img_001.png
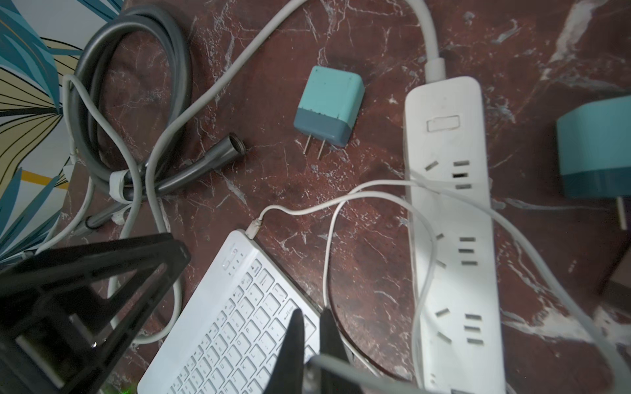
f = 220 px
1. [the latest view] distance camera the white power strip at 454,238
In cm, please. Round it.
13 centimeters
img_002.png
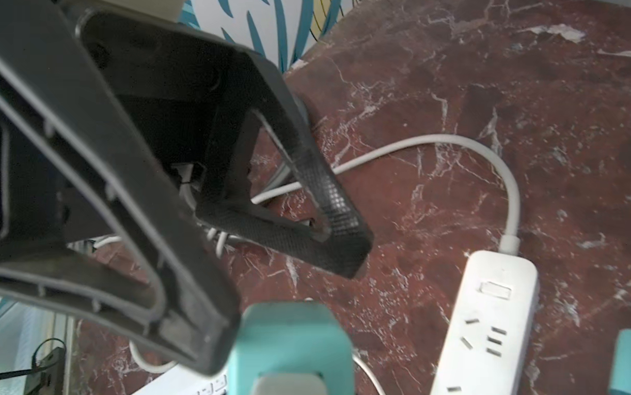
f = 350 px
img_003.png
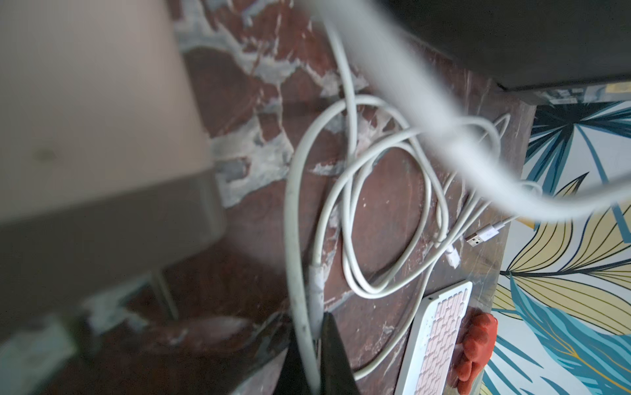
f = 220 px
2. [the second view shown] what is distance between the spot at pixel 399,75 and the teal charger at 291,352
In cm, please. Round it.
40 centimeters
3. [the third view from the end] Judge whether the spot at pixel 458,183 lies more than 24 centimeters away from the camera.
no
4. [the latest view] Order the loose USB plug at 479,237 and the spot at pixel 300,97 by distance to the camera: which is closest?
the spot at pixel 300,97
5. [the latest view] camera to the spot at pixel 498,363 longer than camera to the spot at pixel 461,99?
yes
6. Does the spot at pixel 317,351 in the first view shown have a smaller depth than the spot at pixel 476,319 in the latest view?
yes
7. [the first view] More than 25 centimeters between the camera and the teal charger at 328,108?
no
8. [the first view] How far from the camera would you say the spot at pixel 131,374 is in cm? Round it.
28 centimeters
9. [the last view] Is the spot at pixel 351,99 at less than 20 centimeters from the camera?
yes
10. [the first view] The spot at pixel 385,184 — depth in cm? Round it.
17 centimeters
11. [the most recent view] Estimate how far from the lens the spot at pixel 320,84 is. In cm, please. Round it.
8 centimeters
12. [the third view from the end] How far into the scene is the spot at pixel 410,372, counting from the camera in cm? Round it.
16 centimeters
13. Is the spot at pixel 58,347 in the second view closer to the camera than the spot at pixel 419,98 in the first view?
no
